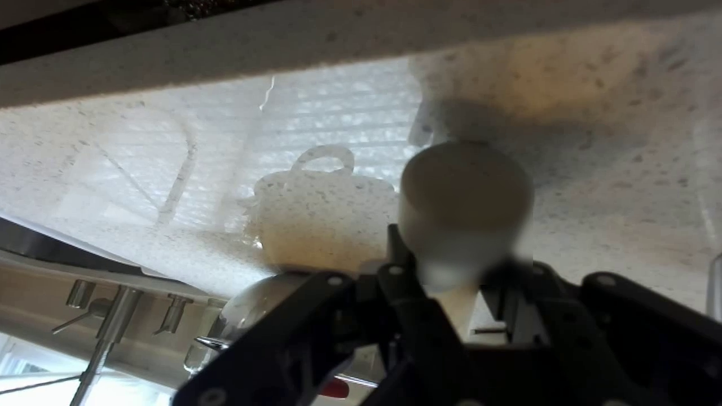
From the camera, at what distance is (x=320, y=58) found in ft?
0.39

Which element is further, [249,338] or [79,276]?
[79,276]

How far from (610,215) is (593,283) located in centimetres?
5.7

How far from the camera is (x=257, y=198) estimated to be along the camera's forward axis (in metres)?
0.23

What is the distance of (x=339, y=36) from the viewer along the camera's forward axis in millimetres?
119

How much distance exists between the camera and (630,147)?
0.12 meters

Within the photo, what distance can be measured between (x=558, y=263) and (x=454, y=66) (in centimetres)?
15.4

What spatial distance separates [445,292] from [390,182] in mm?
55

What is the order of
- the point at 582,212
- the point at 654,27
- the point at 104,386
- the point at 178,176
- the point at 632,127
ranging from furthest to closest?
1. the point at 104,386
2. the point at 178,176
3. the point at 582,212
4. the point at 632,127
5. the point at 654,27

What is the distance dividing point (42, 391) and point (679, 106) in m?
1.18

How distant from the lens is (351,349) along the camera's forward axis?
12.2cm

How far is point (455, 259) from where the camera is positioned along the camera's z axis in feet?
0.41

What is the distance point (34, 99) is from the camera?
0.19 meters

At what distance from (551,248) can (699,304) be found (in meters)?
0.10

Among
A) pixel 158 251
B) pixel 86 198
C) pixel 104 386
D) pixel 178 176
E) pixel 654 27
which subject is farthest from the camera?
pixel 104 386

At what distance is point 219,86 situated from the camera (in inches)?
5.45

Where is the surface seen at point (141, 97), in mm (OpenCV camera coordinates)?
(-85, -41, 158)

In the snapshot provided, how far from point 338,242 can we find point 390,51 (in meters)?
0.18

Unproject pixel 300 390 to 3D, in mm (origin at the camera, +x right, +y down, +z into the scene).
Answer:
(-15, 44, 97)

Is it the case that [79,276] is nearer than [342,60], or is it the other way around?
[342,60]

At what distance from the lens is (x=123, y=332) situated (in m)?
0.93

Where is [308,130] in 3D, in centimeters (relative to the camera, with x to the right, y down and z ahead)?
(-2.0, -2.7, 15.2)
